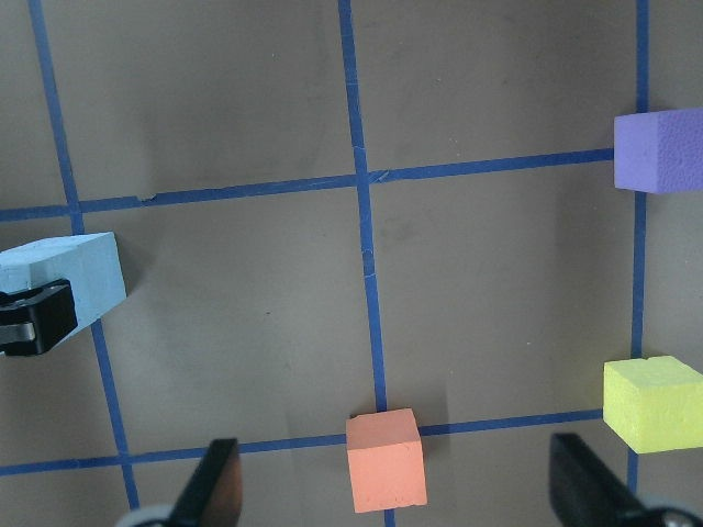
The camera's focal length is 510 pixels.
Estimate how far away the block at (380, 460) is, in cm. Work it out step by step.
Actual span ≈ 6.0 cm
Edge pixels: (350, 465), (421, 455)
Span in the image = √((421 - 350)² + (465 - 455)²) = 72 px
Depth = focal length · actual span / span in the image = 510 · 6.0 / 72 = 42.5 cm
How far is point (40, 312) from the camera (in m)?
0.288
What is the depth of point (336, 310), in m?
0.456
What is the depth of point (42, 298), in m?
0.298
